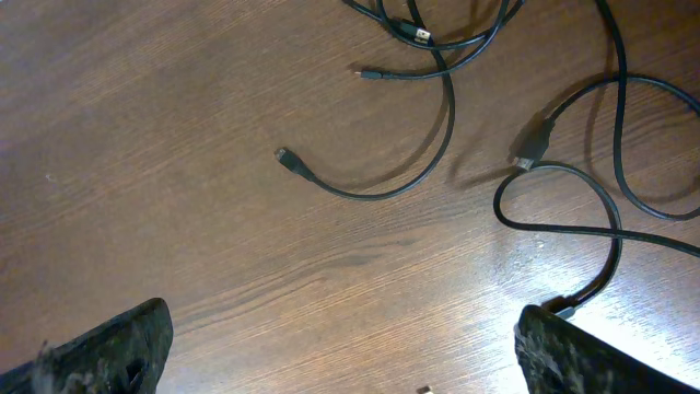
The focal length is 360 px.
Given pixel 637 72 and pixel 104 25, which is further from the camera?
pixel 104 25

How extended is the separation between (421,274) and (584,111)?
0.220m

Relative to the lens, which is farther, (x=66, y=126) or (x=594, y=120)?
(x=66, y=126)

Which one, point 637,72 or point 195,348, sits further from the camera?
point 195,348

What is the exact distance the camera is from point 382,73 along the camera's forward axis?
34.7cm

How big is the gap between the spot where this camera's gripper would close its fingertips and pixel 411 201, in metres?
0.268

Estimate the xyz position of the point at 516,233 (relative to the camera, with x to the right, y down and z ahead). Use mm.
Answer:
(165, 37, 345)

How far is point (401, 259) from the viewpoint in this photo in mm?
357

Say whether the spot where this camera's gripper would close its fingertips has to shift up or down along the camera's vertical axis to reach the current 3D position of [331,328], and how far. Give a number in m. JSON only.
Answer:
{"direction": "down", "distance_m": 0.104}

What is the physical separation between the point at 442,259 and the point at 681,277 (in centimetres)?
22.2

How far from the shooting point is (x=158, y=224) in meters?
0.383

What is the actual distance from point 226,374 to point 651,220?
454 millimetres

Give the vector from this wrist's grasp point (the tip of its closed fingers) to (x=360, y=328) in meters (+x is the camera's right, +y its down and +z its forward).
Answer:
(0.014, 0.103, 0.270)

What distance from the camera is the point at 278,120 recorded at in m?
0.364

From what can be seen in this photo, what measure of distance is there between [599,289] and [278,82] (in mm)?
375

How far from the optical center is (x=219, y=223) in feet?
1.231

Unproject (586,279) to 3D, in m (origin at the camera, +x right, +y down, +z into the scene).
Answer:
(0.232, 0.081, 0.340)

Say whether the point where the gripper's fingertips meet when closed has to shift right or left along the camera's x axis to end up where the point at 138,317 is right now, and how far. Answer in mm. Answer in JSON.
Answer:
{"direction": "left", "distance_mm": 48}

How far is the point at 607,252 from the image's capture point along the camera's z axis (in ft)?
1.106

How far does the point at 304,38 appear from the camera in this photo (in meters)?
0.357

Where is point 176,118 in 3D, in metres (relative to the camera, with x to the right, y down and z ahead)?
(-0.181, -0.081, 0.375)

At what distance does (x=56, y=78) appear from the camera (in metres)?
0.387

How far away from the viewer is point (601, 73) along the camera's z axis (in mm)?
331

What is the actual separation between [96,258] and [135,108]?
0.172 m

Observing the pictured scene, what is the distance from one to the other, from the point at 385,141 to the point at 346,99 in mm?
58
